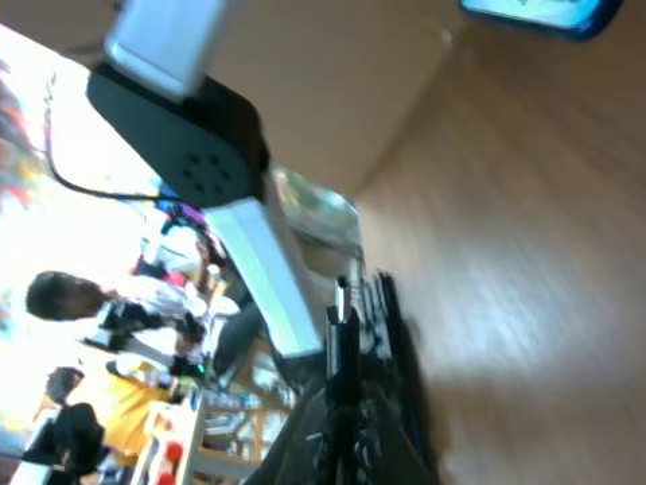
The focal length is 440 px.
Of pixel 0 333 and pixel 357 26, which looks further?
pixel 0 333

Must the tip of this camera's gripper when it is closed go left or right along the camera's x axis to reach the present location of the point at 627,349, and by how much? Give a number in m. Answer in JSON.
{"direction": "right", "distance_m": 0.220}

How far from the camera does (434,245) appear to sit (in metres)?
0.61

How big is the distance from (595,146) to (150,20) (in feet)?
1.31

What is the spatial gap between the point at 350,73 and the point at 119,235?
109.29 inches

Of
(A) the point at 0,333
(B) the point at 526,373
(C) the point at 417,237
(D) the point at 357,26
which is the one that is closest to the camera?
(B) the point at 526,373

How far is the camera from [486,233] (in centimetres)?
51.0

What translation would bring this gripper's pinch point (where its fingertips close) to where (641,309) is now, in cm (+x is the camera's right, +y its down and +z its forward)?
(23.1, 1.5, 21.3)

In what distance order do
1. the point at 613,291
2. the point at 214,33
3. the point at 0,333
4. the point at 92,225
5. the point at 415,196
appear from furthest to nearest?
the point at 0,333, the point at 92,225, the point at 415,196, the point at 613,291, the point at 214,33

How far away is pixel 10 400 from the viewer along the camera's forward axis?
4002 millimetres

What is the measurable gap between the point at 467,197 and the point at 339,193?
47.3cm

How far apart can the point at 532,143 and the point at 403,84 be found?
43.4 cm

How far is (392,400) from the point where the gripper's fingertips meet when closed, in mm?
446

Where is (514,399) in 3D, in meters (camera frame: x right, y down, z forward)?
(0.175, 0.143, 0.385)

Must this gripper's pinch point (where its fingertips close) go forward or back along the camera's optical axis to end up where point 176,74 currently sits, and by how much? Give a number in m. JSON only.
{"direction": "forward", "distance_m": 0.207}

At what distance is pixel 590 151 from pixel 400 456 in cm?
44.7

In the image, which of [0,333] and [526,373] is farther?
[0,333]

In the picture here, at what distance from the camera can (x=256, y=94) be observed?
2.914 ft

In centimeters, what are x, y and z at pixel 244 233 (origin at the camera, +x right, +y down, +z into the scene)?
(-6.7, -0.8, 38.6)

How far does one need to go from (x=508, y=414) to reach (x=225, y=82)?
2.524ft

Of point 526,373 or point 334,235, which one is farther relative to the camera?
point 334,235

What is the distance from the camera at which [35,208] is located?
307.5 centimetres

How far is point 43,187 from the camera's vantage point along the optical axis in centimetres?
298.2

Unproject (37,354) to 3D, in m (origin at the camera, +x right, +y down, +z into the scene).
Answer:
(-2.453, 0.968, 3.905)

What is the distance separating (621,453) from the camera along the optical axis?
0.935 ft

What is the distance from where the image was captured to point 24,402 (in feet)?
13.14

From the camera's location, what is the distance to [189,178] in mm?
337
